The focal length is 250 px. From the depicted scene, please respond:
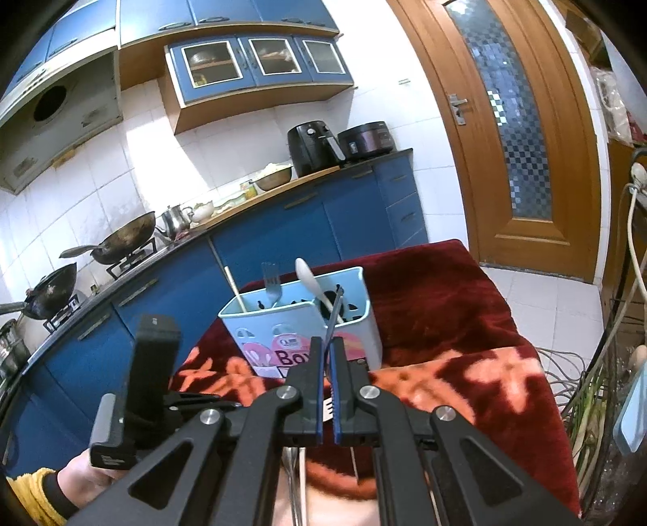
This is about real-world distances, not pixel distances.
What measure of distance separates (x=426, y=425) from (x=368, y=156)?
4.695 feet

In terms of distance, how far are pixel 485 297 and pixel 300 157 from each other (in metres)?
1.147

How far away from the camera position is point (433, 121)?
107.5 cm

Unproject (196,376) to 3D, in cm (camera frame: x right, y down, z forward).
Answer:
(-22.4, 16.8, 37.1)

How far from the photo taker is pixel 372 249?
119.8 cm

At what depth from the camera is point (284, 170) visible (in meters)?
1.031

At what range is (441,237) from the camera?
58.17 inches

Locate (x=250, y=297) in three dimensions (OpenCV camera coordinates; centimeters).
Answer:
(-10.6, 2.4, 34.8)

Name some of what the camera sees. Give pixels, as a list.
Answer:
- wooden door (522, 134)

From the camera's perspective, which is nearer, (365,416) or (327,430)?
(365,416)

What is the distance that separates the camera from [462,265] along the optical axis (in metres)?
0.386

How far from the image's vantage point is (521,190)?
926 mm

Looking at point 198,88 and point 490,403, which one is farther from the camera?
point 198,88

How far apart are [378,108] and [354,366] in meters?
1.632

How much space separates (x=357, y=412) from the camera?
7.3cm

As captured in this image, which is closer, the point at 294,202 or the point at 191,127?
the point at 294,202

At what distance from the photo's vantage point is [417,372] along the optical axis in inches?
9.76

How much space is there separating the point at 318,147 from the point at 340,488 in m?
1.277
